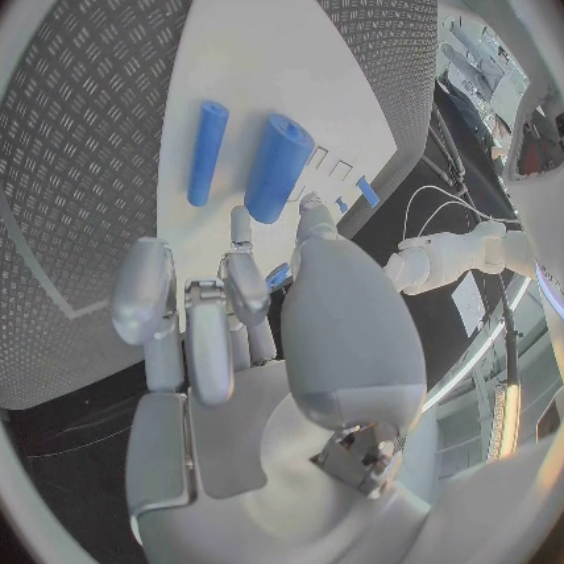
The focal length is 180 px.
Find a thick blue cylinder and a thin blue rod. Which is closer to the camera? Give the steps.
Thick blue cylinder: pixel (281, 168), depth ~ 10.5 cm
Thin blue rod: pixel (207, 153), depth ~ 7.9 cm
Depths: 7.9 < 10.5
Answer: thin blue rod
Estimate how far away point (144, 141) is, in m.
0.070
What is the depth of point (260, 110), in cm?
9.5
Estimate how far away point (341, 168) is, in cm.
17.2
